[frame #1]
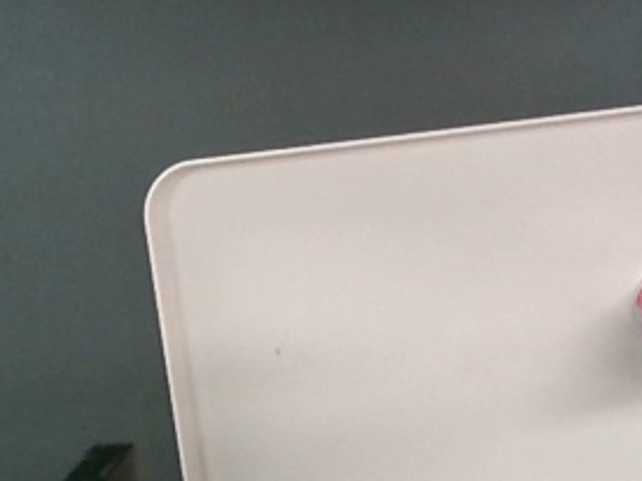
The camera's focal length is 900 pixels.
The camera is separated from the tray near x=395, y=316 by 0.576m.
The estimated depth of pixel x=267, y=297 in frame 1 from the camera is 0.586m.
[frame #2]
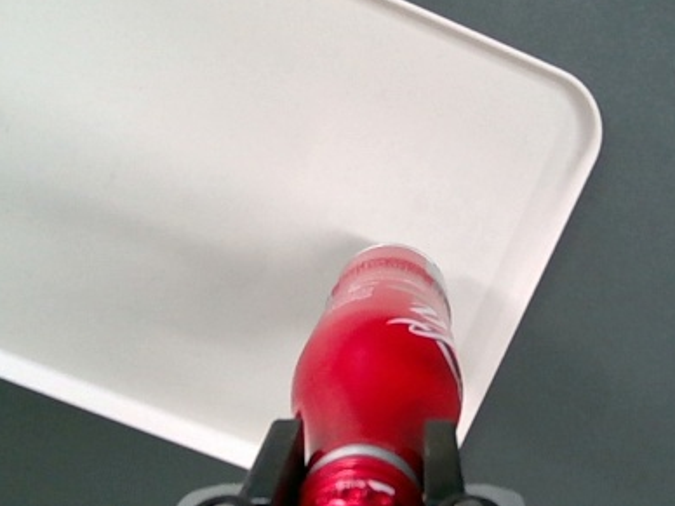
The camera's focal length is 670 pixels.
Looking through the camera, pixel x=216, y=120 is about 0.345m away.
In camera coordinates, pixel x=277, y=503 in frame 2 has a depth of 0.126m.
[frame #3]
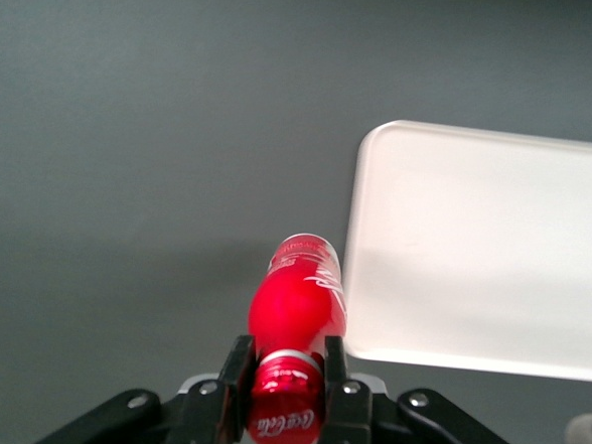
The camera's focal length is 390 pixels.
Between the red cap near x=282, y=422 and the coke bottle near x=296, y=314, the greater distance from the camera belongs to the coke bottle.
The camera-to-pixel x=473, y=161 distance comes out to 0.393m.
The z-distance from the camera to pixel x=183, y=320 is 0.421m.
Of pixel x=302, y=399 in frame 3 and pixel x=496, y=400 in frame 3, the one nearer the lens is pixel x=302, y=399 in frame 3.
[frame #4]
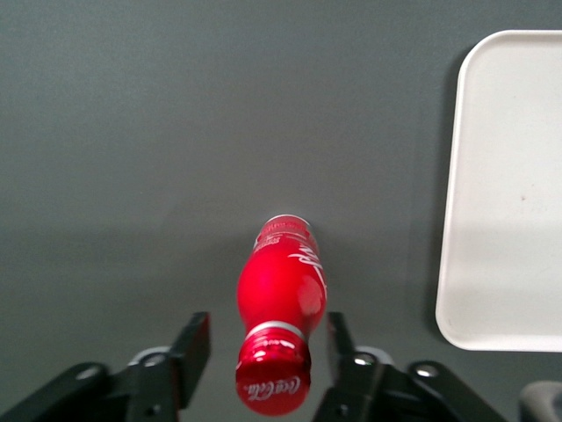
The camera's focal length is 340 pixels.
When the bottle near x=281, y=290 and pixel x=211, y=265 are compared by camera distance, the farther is pixel x=211, y=265.
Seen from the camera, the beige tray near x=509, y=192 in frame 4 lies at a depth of 0.282m.
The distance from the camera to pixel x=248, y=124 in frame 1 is 0.571m.
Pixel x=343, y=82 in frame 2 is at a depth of 0.337m.
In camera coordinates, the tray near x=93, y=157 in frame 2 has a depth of 0.352m.
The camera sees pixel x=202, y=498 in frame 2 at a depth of 0.121m.
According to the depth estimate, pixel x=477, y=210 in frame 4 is 0.285m from the camera.
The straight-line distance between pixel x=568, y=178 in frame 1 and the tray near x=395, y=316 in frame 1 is 0.139m.
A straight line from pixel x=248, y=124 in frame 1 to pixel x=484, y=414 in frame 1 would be 0.236m long.
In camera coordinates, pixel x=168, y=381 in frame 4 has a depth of 0.106m.
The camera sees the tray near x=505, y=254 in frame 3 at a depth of 0.408m.
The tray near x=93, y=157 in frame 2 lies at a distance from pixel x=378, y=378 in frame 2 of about 0.246m.
